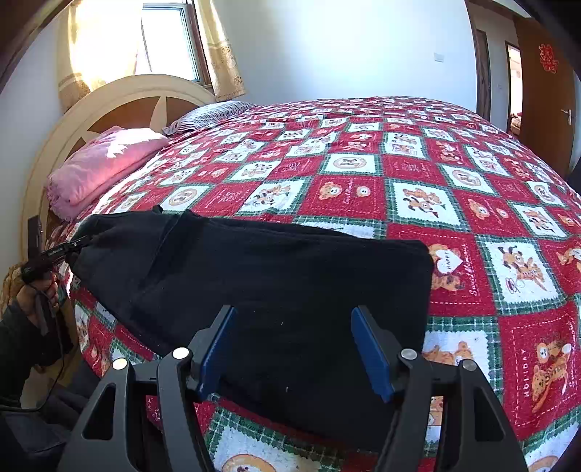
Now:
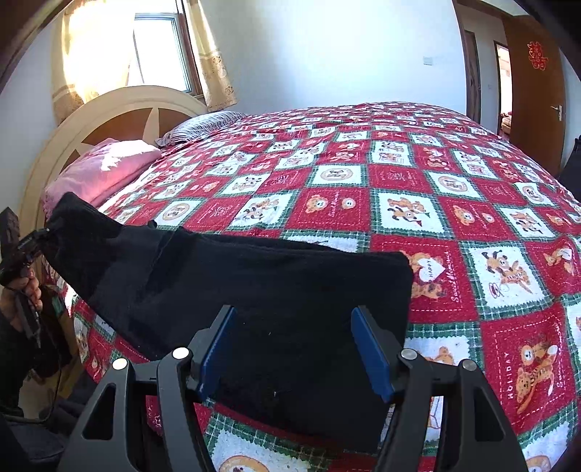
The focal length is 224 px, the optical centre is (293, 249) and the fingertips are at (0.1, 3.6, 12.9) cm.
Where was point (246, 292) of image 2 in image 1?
[251, 283]
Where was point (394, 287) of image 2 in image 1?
[414, 276]
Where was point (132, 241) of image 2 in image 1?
[135, 229]
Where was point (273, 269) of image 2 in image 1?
[283, 256]
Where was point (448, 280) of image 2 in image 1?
[466, 273]
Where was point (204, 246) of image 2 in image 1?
[212, 231]
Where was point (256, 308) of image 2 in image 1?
[261, 300]
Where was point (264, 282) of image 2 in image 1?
[272, 271]
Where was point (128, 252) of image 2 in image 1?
[131, 240]
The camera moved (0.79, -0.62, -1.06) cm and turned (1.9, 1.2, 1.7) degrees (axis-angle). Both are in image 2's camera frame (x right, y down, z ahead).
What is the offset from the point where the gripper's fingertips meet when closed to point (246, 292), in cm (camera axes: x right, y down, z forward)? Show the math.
Match in image 1: (251, 283)
Lens distortion: small
With the camera's turn undone = (251, 283) rotated by (-1.9, -1.2, -1.7) degrees = (247, 292)
Parallax in x = 247 - 246 = 1 px, too small to triangulate
Depth: about 18.0 cm
Right of the camera: about -3.9 cm
Down from the camera: about 3.6 cm
Offset = (right, down, depth) - fingertips = (-3.9, 3.6, 18.0) - (0.1, 3.6, 12.9) = (-4.0, 0.0, 5.1) cm
Between the fingers? no
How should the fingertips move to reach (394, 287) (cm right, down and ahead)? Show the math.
Match in image 1: (414, 276)
Lens distortion: too large to triangulate
Depth: about 15.0 cm
Right of the camera: about 7.4 cm
Down from the camera: about 2.7 cm
Offset = (right, down, depth) - fingertips = (7.4, 2.7, 15.0) - (0.1, 3.6, 12.9) = (7.3, -0.9, 2.1) cm
Between the fingers? no
